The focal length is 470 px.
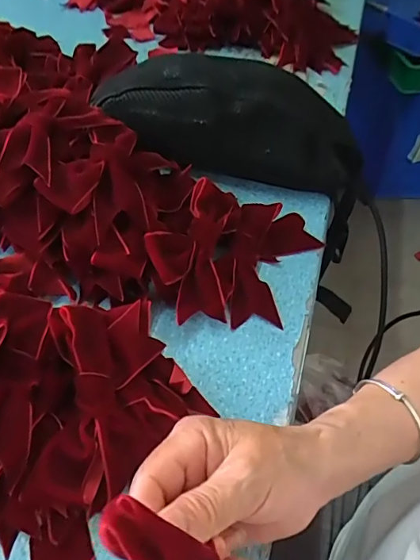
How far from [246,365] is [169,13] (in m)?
0.534

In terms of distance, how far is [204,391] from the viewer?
1.097ft

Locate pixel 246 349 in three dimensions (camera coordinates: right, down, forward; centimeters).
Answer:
(2.8, 5.3, 35.8)

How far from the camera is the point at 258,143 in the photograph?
0.436 metres

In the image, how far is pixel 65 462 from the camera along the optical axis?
26.9cm

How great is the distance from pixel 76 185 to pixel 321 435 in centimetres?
24.0

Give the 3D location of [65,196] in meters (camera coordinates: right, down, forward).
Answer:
(-0.106, -0.061, 0.341)

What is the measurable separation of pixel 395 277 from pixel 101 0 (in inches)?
41.85

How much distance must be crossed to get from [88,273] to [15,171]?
0.303 feet

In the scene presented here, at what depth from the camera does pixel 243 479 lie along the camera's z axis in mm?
224

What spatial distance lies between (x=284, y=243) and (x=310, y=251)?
0.027 metres

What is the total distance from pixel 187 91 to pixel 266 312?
0.712 ft

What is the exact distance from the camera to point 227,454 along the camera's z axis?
0.802 feet

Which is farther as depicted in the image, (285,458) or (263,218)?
(263,218)

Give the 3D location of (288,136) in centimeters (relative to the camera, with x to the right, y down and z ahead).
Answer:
(7.2, -13.4, 43.2)

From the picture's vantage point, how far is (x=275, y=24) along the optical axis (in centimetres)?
62.5

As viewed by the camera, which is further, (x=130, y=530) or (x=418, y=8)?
(x=418, y=8)

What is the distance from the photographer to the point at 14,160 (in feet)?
1.145

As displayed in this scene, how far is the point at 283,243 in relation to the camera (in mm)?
415

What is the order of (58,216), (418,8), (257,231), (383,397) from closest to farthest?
1. (383,397)
2. (58,216)
3. (257,231)
4. (418,8)

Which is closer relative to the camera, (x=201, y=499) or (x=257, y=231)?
(x=201, y=499)

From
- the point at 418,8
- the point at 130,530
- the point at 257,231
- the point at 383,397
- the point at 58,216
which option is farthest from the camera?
the point at 418,8

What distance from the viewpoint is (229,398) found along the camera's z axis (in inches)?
13.09
